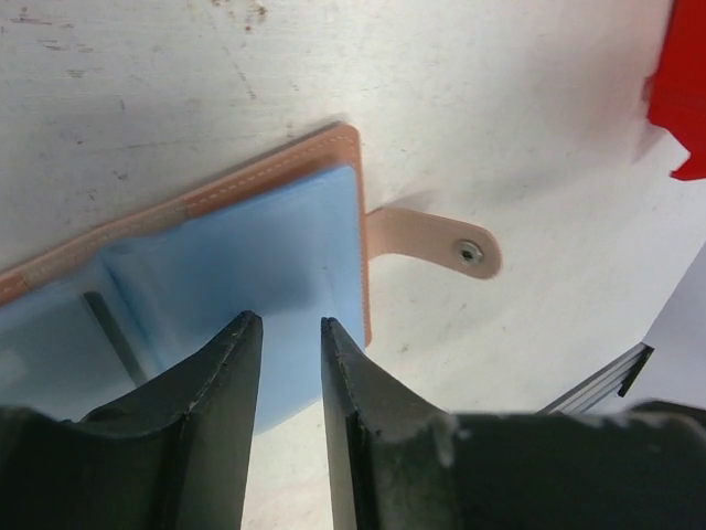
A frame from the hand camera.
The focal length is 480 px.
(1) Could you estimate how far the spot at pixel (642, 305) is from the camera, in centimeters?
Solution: approximately 54.0 centimeters
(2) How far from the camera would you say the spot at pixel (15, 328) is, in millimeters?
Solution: approximately 107 millimeters
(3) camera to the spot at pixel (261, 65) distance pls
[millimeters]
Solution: approximately 124 millimeters
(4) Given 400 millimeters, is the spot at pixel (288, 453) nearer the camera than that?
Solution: yes
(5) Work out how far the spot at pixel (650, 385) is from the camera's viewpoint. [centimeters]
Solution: approximately 70.3 centimeters
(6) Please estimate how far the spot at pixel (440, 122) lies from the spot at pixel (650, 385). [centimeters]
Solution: approximately 68.3 centimeters
